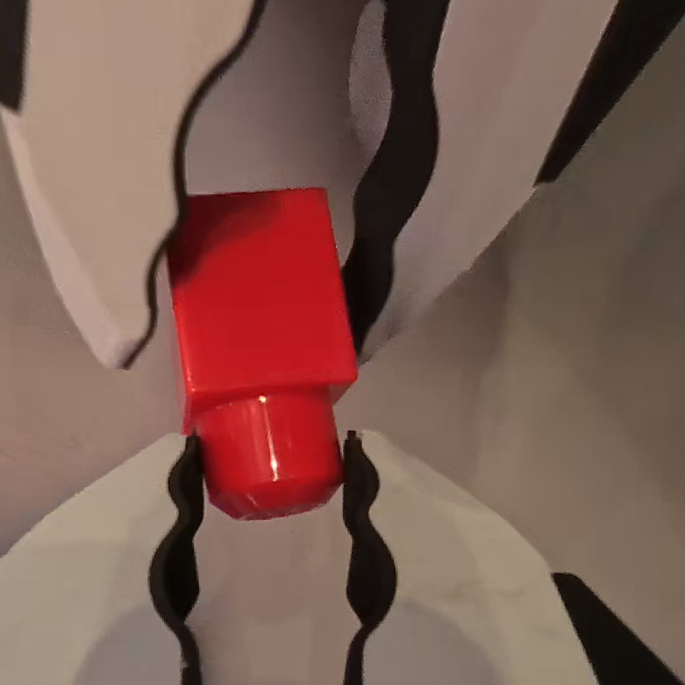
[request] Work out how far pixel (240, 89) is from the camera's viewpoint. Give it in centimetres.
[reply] 21.0 centimetres.
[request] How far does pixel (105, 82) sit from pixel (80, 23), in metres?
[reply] 0.007 metres.
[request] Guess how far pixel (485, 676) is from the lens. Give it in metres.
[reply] 0.073 metres.
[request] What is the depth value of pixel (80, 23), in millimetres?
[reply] 95 millimetres.
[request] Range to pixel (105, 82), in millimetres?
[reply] 100 millimetres.
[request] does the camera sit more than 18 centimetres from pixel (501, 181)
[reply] No.
